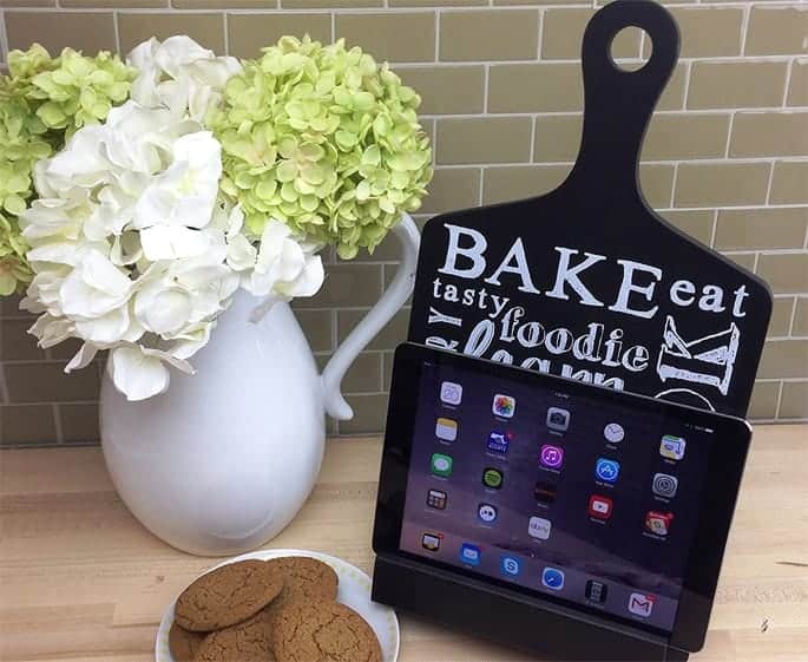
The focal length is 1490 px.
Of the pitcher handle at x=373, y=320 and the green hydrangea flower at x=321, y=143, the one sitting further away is the pitcher handle.
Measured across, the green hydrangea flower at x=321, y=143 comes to 6.2 inches.
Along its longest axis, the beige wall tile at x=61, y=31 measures 3.5 inches.
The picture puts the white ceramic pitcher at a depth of 44.1 inches.
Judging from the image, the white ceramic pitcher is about 11.6 inches long.
